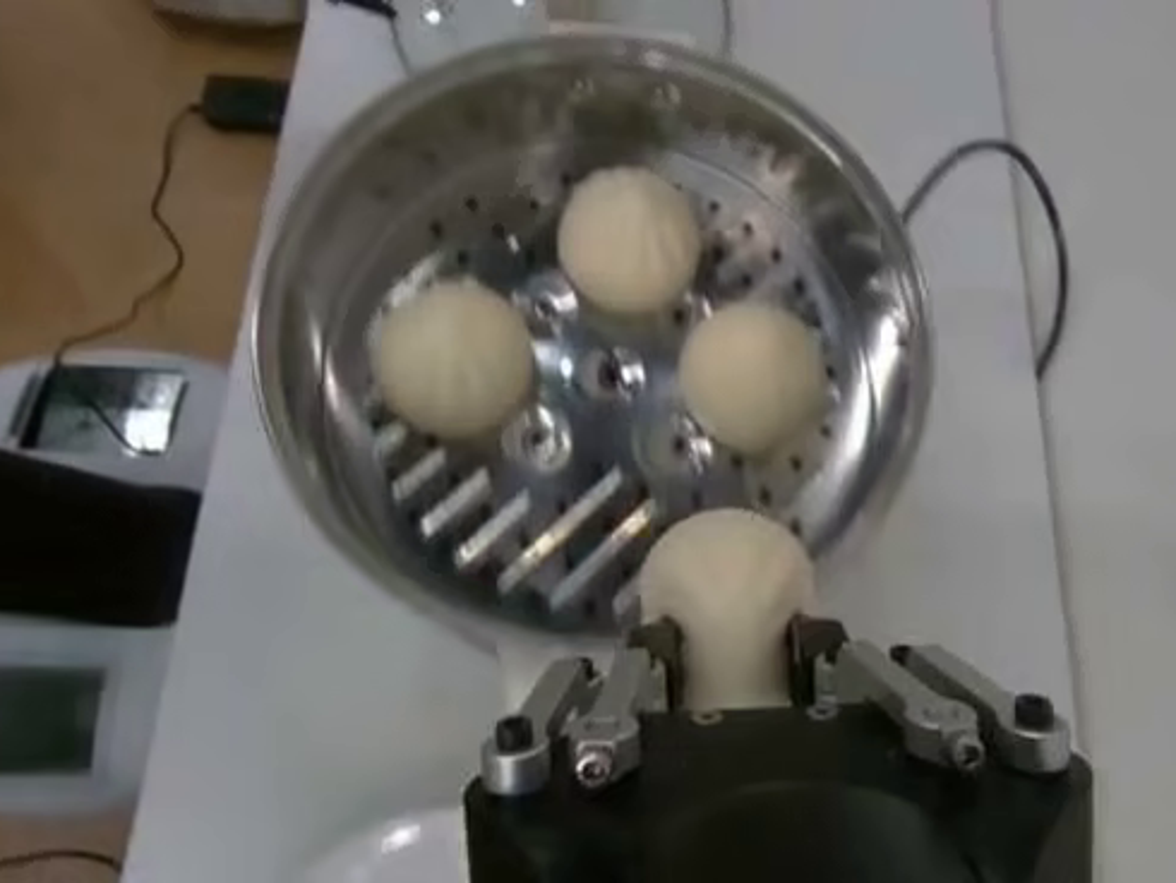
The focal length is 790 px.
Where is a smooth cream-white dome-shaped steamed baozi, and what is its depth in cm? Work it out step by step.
Position in the image: (452, 356)
Edge pixels: (388, 402), (524, 322)
Span in the image = sqrt((524 - 388)**2 + (402 - 322)**2) = 158 px
True span ~ 7.4 cm
Distance from the camera = focal length * true span / span in the image = 790 * 7.4 / 158 = 37.0 cm
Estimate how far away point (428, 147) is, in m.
0.40
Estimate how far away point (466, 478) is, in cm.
39.1
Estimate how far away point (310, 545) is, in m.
0.51
